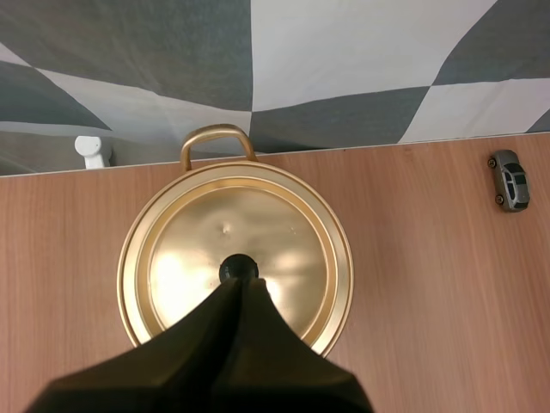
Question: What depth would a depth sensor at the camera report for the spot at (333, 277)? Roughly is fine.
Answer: about 258 millimetres

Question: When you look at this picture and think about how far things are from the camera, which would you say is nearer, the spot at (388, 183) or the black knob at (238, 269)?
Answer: the black knob at (238, 269)

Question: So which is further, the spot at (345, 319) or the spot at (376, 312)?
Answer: the spot at (376, 312)

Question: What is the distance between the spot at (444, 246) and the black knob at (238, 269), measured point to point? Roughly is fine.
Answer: about 233 millimetres

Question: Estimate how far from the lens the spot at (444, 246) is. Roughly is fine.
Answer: about 346 millimetres

